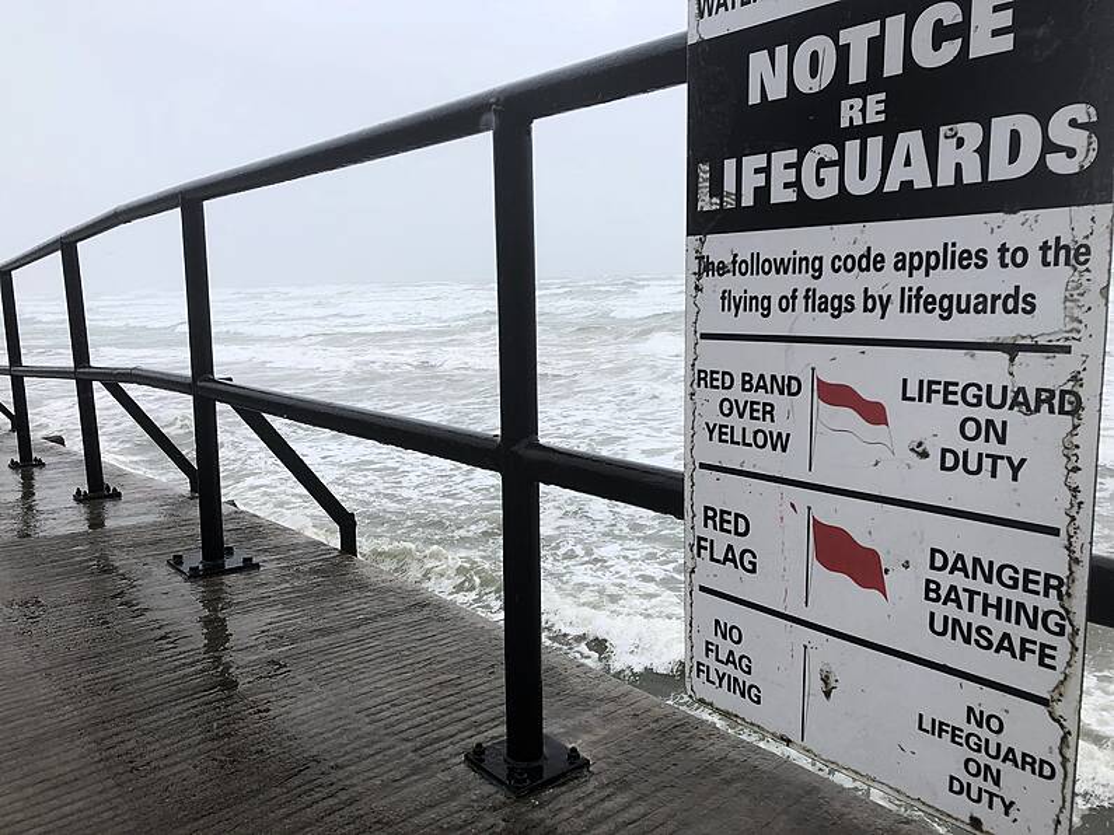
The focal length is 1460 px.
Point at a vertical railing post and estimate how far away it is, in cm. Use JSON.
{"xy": [516, 478], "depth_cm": 226.9}
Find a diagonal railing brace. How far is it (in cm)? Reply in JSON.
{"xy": [303, 477], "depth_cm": 363.7}
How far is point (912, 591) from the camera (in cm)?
171.3
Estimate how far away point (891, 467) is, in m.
1.705
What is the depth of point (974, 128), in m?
1.609
